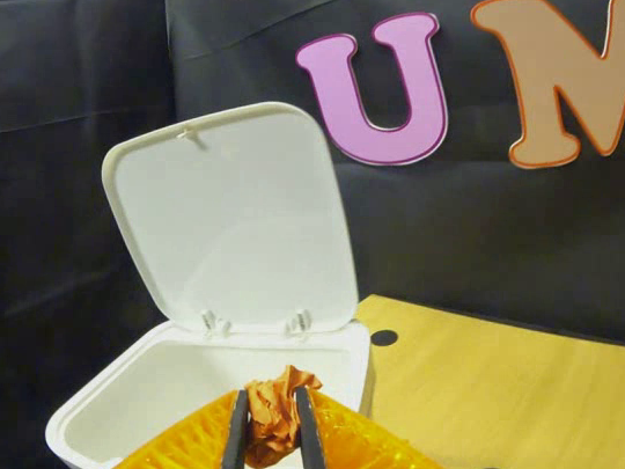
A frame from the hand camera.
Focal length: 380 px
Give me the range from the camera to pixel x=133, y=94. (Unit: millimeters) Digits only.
992

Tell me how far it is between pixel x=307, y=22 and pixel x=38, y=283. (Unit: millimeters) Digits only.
1196

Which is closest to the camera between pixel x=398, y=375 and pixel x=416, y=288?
pixel x=398, y=375

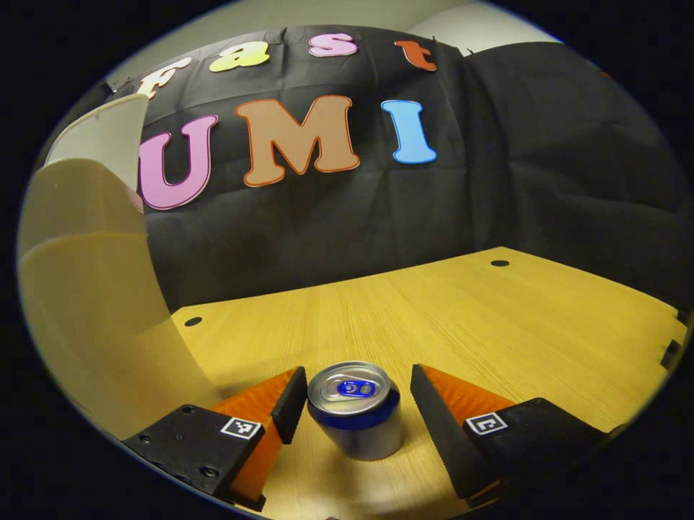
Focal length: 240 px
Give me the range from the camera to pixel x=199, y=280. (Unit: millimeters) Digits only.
559

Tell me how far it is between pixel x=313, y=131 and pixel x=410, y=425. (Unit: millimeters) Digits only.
717

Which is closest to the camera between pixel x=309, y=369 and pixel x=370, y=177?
pixel x=309, y=369

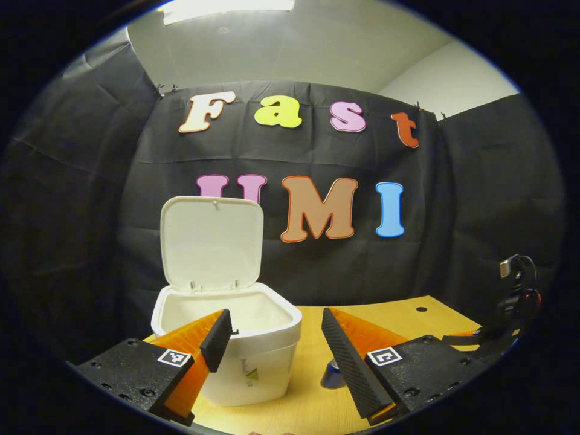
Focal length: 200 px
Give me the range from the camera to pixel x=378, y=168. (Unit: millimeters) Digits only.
799

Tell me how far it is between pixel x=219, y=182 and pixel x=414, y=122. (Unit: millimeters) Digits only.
1146

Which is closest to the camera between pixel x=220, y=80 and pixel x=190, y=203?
pixel x=190, y=203

